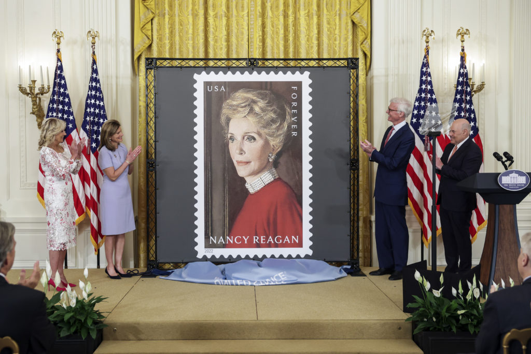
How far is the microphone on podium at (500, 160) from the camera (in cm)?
505.5
